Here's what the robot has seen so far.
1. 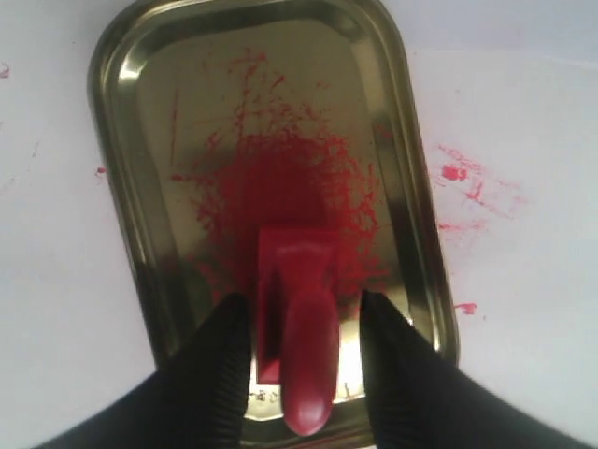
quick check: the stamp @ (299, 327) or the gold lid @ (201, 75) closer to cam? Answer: stamp
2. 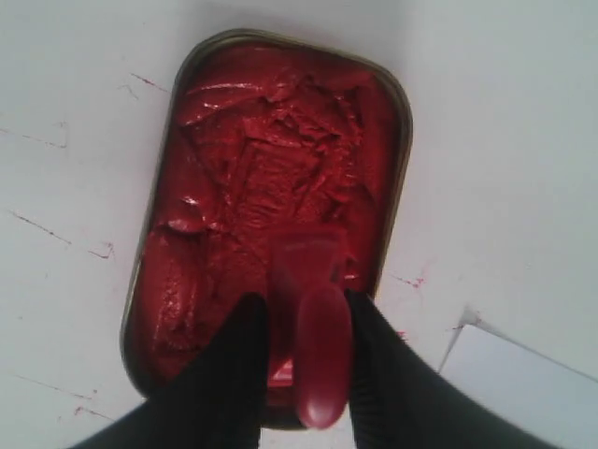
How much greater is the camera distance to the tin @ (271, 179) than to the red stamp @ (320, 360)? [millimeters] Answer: 76
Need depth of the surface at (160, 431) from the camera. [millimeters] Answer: 62
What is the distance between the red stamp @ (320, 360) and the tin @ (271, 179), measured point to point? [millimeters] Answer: 87
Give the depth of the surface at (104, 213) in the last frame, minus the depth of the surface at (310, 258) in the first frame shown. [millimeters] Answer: 61
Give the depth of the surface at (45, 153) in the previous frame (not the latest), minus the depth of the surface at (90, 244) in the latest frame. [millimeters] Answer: -45
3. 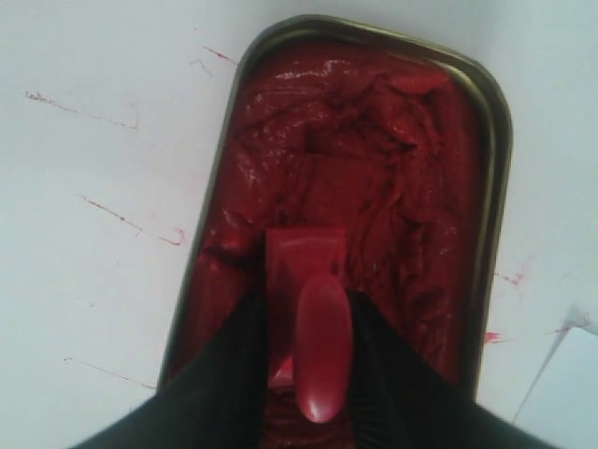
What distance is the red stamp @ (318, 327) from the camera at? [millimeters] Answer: 94
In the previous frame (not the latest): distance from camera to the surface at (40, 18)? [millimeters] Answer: 174
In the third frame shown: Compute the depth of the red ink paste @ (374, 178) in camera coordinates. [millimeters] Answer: 153
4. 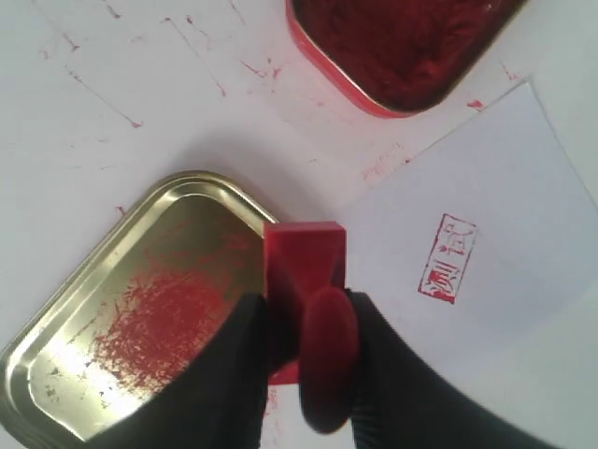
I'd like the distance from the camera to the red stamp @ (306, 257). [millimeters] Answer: 117
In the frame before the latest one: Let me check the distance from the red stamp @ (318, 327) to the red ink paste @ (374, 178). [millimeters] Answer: 72
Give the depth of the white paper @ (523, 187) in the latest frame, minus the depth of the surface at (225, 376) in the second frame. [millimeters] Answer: 152
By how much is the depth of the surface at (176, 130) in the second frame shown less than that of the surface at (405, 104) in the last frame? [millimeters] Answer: 34
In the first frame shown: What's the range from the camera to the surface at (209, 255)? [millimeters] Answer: 137
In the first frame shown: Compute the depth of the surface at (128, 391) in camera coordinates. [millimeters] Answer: 74
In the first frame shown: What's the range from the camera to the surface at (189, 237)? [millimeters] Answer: 136
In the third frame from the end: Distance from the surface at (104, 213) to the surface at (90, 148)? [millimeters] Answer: 25
